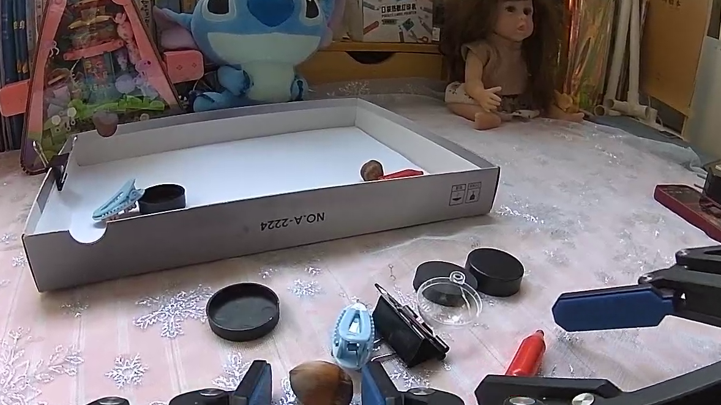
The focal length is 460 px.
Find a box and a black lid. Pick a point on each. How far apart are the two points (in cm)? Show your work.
Box: pixel (385, 9), depth ≈ 56.0 cm
Black lid: pixel (242, 313), depth ≈ 20.5 cm
Gap across the image ≈ 39.2 cm
Depth gap = 56.0 - 20.5 = 35.5 cm
Total distance = sqrt(gap across the image^2 + depth gap^2) = sqrt(39.2^2 + 35.5^2) = 52.9 cm
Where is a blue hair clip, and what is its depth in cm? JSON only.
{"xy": [123, 200], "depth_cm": 28.1}
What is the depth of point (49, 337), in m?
0.188
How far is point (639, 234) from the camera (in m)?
0.293
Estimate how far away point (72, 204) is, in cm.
30.4
